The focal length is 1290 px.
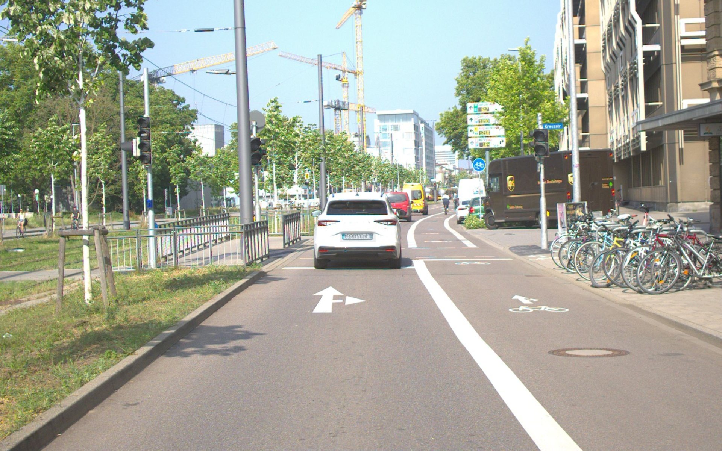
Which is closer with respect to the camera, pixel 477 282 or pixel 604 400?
pixel 604 400

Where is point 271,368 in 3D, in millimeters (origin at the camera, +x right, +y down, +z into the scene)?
(-769, 1302, 11409)

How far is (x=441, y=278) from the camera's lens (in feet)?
77.0

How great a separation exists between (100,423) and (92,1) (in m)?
9.27

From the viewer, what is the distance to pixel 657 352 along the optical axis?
40.8 ft

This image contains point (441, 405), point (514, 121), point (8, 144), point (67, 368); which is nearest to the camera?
point (441, 405)

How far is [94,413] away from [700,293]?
445 inches

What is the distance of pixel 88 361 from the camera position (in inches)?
443

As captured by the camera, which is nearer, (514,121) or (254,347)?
(254,347)

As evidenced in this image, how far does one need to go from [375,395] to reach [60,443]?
2754 millimetres

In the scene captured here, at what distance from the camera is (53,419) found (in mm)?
8064

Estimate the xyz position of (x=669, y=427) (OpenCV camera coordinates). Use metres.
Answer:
(2.06, 1.36, 8.55)

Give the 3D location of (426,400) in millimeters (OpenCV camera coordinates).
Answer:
(506, 1332, 9646)

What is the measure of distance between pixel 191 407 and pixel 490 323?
6657 mm

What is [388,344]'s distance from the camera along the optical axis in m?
13.4

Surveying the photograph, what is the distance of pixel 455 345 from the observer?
43.2 feet

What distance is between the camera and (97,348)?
12.4 metres

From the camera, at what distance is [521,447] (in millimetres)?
7878

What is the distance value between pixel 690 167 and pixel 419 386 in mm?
57247

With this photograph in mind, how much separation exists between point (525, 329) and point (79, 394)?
22.0 ft

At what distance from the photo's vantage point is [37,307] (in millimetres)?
19078

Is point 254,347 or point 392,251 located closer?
point 254,347

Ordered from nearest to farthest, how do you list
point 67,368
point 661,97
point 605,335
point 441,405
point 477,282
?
point 441,405 → point 67,368 → point 605,335 → point 477,282 → point 661,97
